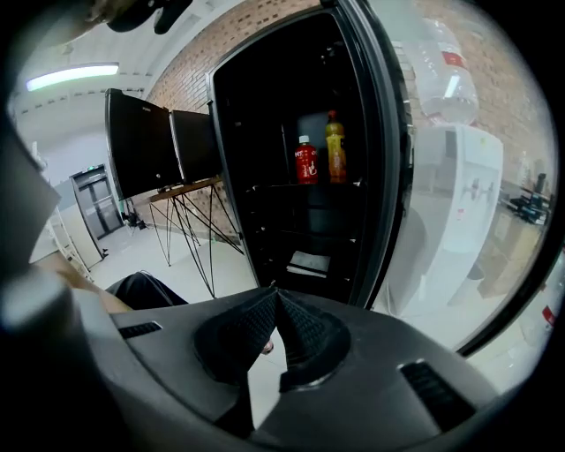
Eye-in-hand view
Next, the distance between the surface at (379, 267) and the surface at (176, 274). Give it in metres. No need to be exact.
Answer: 1.51 m
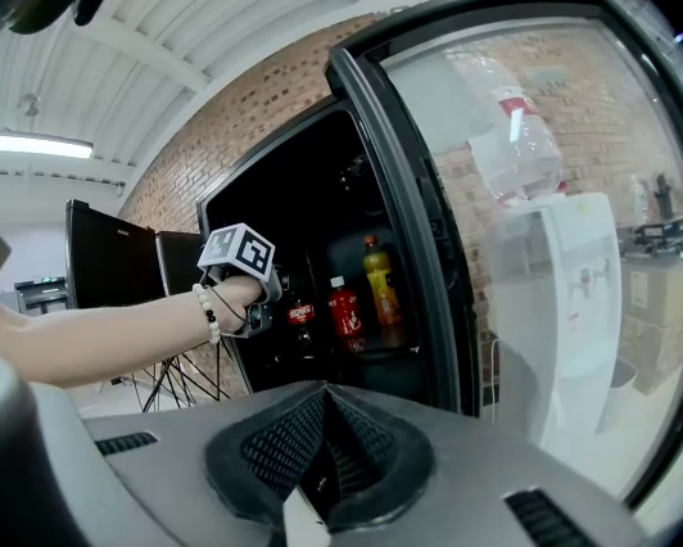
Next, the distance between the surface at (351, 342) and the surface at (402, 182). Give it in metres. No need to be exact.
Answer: 0.33 m
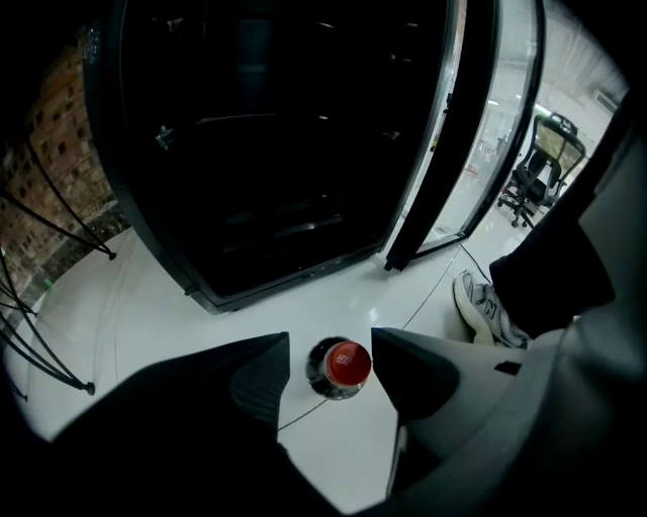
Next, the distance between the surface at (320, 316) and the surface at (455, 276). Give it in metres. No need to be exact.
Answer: 0.40 m
